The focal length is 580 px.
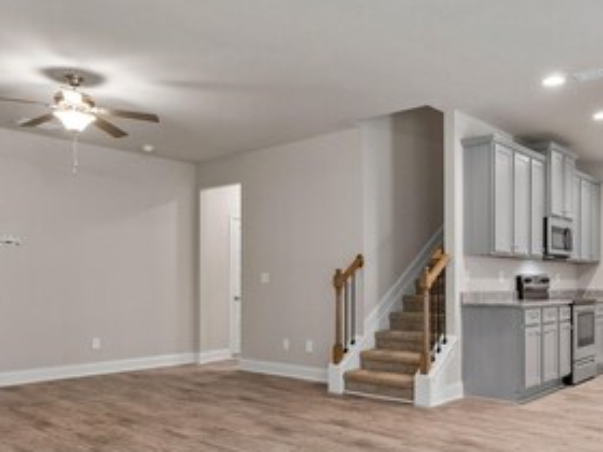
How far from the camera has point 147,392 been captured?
20.2 feet

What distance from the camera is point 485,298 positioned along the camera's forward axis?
5880mm

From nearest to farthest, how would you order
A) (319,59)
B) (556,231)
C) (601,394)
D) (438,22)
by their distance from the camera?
(438,22) → (319,59) → (601,394) → (556,231)

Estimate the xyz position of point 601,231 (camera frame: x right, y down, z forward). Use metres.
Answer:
(4.24, 0.08, 7.72)

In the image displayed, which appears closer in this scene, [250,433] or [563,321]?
[250,433]

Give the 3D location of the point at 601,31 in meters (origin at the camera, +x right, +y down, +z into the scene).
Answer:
(2.04, -1.30, 3.83)

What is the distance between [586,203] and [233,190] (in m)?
5.09

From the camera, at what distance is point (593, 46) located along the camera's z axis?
407 cm

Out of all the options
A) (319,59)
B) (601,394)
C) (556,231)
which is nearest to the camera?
(319,59)

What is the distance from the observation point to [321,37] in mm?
4196

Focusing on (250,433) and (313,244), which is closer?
(250,433)

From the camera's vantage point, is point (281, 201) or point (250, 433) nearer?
point (250, 433)

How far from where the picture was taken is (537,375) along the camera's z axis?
5377 mm

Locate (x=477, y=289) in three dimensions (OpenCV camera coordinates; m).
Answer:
(1.86, 0.68, 5.87)

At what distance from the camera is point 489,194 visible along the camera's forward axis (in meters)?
5.61

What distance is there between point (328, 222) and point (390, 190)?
812 millimetres

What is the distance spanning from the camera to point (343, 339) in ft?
20.5

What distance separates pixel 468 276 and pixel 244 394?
259 cm

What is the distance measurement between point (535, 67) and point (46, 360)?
6.09 meters

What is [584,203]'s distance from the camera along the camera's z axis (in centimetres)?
731

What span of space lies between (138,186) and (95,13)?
4328mm

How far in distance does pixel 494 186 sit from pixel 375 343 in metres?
2.12

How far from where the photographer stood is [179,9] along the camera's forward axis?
3.88 m
